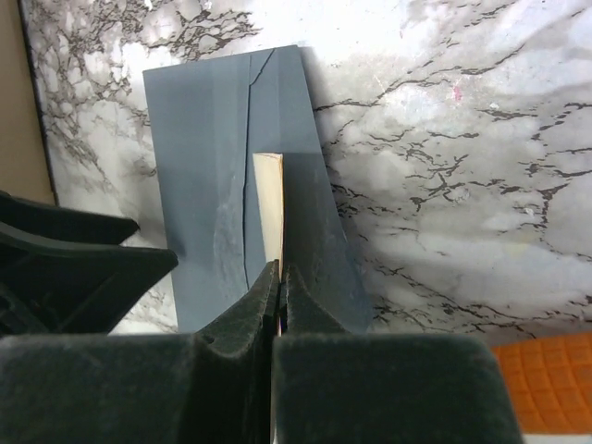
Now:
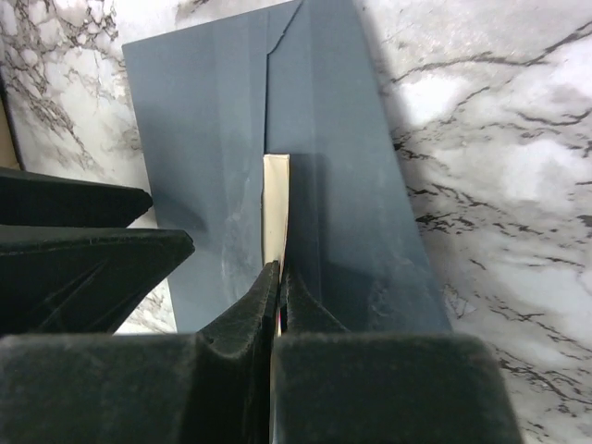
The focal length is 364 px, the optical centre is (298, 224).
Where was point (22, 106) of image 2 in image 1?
[58, 146]
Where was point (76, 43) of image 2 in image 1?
[101, 97]
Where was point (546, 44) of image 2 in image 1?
[377, 94]
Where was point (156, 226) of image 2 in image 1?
[162, 234]
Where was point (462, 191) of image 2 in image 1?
[348, 187]
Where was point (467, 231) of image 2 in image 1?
[354, 215]
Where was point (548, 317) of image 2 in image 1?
[406, 270]
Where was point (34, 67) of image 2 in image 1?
[69, 115]
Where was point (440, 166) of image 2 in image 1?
[334, 171]
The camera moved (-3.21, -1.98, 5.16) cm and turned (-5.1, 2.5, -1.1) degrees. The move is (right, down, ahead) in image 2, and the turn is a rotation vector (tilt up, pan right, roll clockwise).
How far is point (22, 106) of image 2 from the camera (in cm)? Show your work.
In image 1: (58, 146)
Lens distortion: small
Corrected for the turn = (58, 146) rotated by (5.1, -2.5, 1.1) degrees = (30, 103)
Shift in x = 30 − 22 = 8 px, too small to triangulate
Estimated depth ≈ 28.0 cm
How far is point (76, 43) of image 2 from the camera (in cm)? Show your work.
In image 1: (101, 97)
Lens distortion: small
Corrected for the turn = (101, 97) rotated by (5.1, -2.5, 1.1) degrees = (75, 51)
Shift in y = 51 − 43 = 8 px, too small to triangulate
Estimated depth ≈ 20.6 cm
